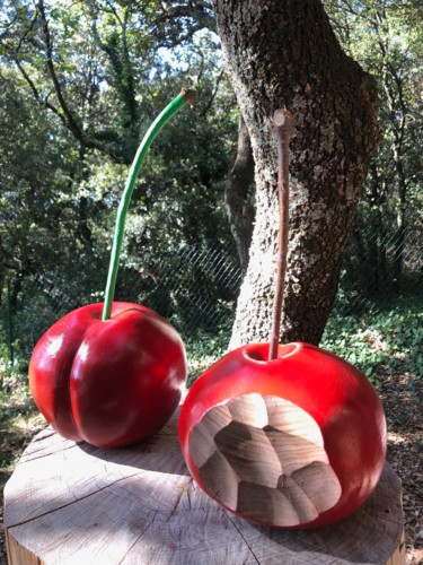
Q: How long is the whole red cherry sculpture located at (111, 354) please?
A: End to end, the whole red cherry sculpture located at (111, 354) spans about 51.6 cm.
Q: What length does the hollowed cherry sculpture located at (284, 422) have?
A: The true length of the hollowed cherry sculpture located at (284, 422), not its pixel size, is 49.6 cm.
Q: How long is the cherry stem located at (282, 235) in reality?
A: The longest side of the cherry stem located at (282, 235) is approximately 29.7 cm.
